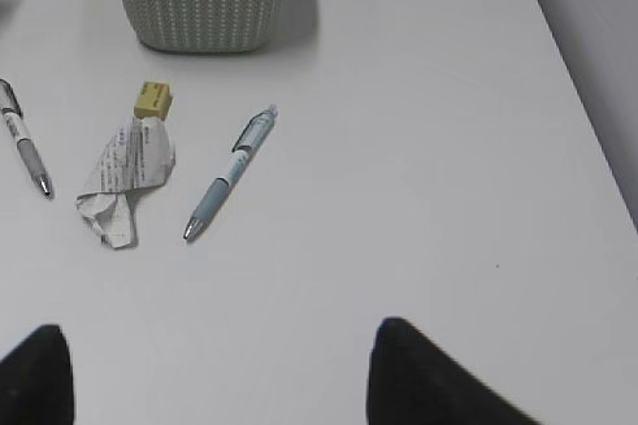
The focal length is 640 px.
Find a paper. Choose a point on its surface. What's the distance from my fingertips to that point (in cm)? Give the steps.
Where the fingertips would meet: at (224, 370), depth ≈ 12.1 cm
Paper: at (138, 157), depth ≈ 43.1 cm
Ahead = object depth − fingertip depth = 43.1 − 12.1 = 31.0 cm
Right of the fingertips ≈ -6.2 cm
Down from the fingertips ≈ -7.9 cm
Total distance = √(ahead² + right² + down²) = √(31.0² + (-6.2)² + (-7.9)²) = 32.6 cm
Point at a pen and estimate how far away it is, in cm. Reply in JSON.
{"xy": [259, 128], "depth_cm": 47.6}
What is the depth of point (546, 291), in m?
0.40
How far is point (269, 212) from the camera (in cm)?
43.5
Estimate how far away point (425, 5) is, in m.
0.59
